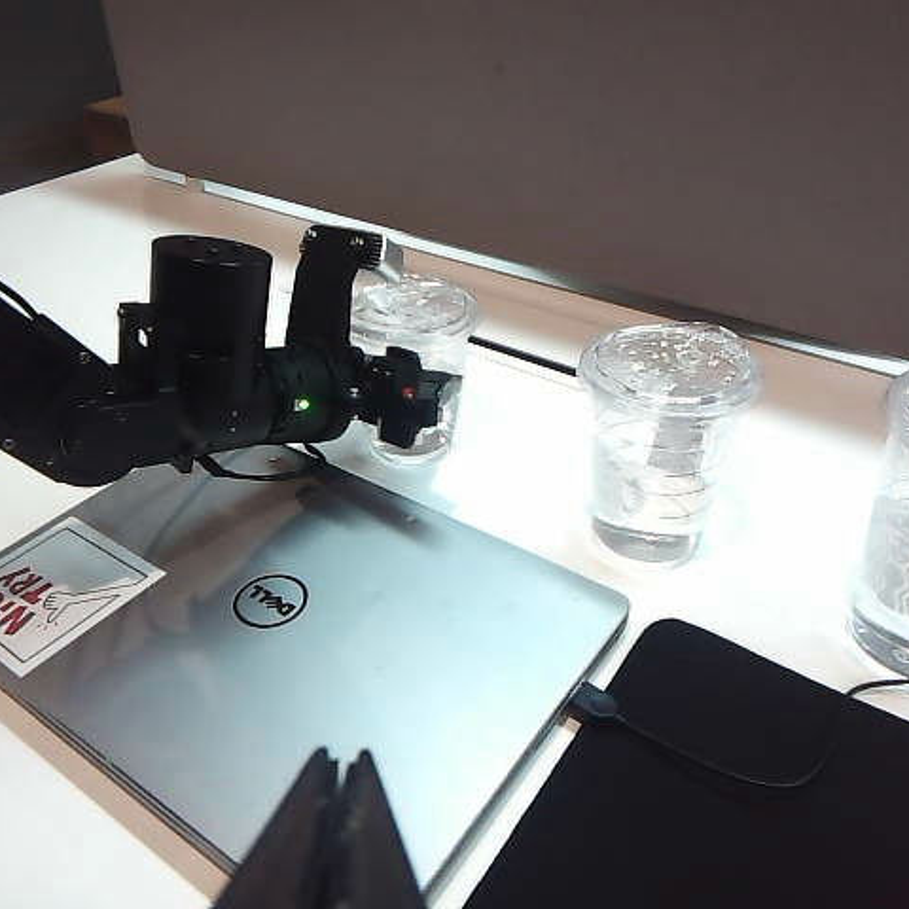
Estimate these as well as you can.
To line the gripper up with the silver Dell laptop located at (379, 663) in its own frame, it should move 0.02 m to the left and 0.23 m down.
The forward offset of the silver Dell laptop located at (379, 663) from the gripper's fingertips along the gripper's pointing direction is 0.25 m.
